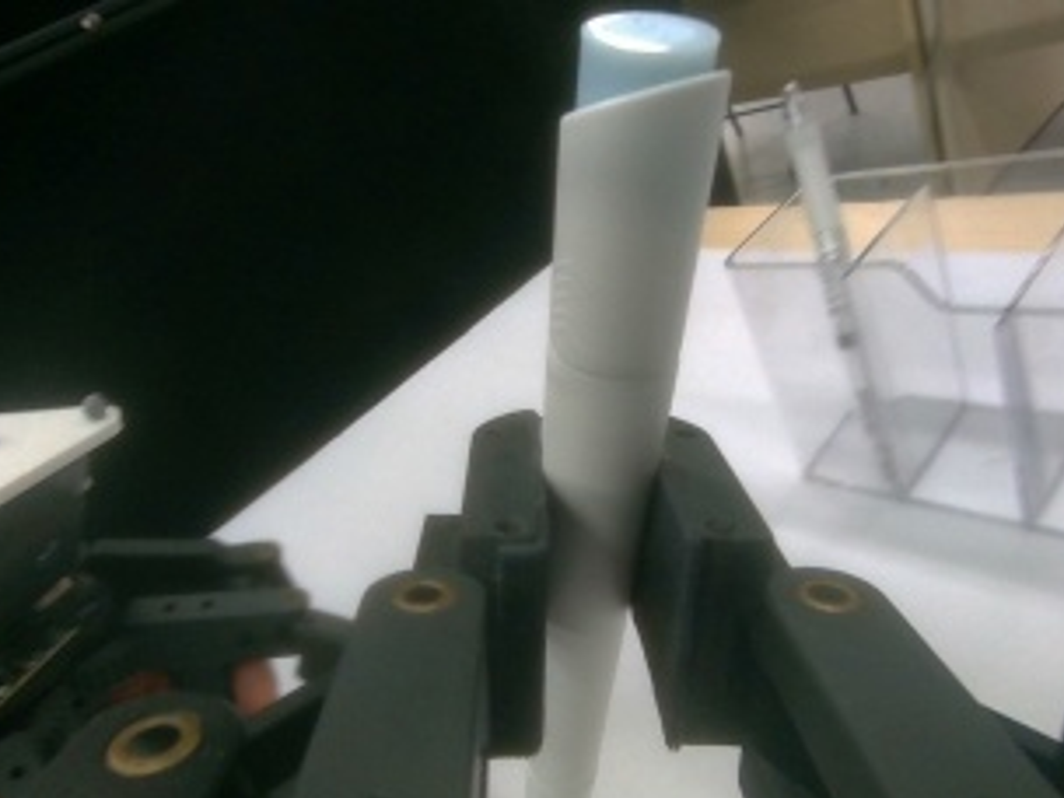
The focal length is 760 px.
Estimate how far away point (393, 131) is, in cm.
123.1
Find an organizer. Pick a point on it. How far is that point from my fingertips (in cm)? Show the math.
Where the fingertips would meet: pixel (577, 464), depth ≈ 11.2 cm
Organizer: pixel (1016, 379), depth ≈ 20.9 cm
Ahead = object depth - fingertip depth = 20.9 - 11.2 = 9.7 cm
Right of the fingertips ≈ 12.9 cm
Down from the fingertips ≈ -1.8 cm
Straight-line distance = √(ahead² + right² + down²) = √(9.7² + 12.9² + (-1.8)²) = 16.2 cm
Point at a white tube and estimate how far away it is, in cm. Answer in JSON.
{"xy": [638, 141], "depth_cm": 6.2}
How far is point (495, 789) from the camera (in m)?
0.257
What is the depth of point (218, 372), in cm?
112.4
